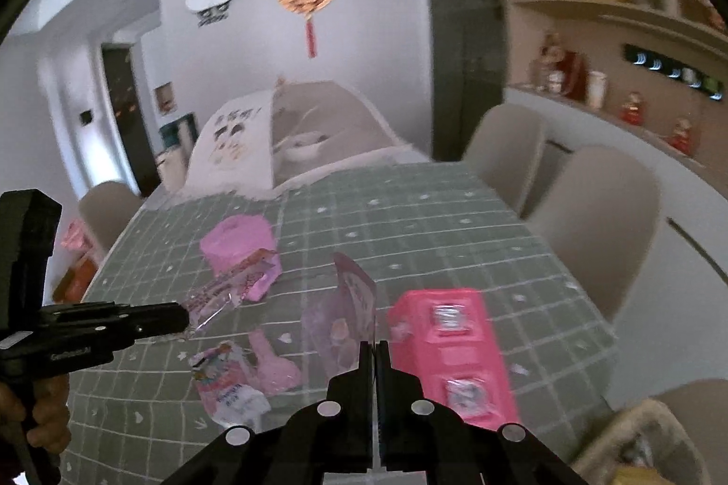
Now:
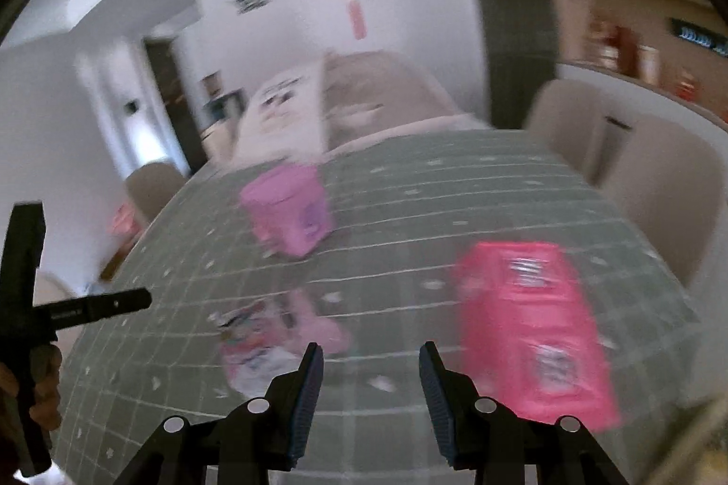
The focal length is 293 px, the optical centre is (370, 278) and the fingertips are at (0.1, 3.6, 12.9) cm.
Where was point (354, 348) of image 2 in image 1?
[305, 383]
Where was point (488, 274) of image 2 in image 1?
[415, 320]
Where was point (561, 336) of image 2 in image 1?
[473, 371]
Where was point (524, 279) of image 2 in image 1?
[446, 323]
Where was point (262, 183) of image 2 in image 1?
[223, 233]
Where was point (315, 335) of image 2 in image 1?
[274, 373]
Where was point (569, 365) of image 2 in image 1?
[478, 395]
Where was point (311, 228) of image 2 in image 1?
[264, 273]
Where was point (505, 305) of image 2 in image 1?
[428, 347]
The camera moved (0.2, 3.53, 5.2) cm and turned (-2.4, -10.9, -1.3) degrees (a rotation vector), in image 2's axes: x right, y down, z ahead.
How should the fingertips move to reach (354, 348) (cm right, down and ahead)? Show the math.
Same point in image 1: (305, 383)
Lens distortion: too large to triangulate
Estimated depth ≈ 23.8 cm
Right of the camera ≈ -1.4 cm
Down from the camera ≈ 5.8 cm
From the fingertips = (right, down, depth) - fingertips = (-1.4, 5.8, 23.8) - (0.1, 3.6, 12.9) = (-1.5, 2.2, 10.9) cm
Between the fingers? no
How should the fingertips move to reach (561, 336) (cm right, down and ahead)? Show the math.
Same point in image 1: (473, 371)
Lens distortion: noticeable, but triangulation still works here
Corrected for the turn = (473, 371) rotated by (2.4, 10.9, 1.3) degrees = (537, 369)
Parallax in y = 369 - 336 = 33 px
Pixels from centre = 369 - 278 = 91 px
Depth = (focal length × move down - pixels from centre × move ahead) / parallax = (293 × 3.53 - 91 × 5.2) / 33 = (1034.29 - 473.2) / 33 = 561.09 / 33 = 17.0 cm
Right of the camera ≈ 13.3 cm
Down from the camera ≈ 4.0 cm
From the fingertips = (right, down, depth) - fingertips = (13.3, 4.0, 17.0) - (0.1, 3.6, 12.9) = (13.2, 0.4, 4.1) cm
Between the fingers? no
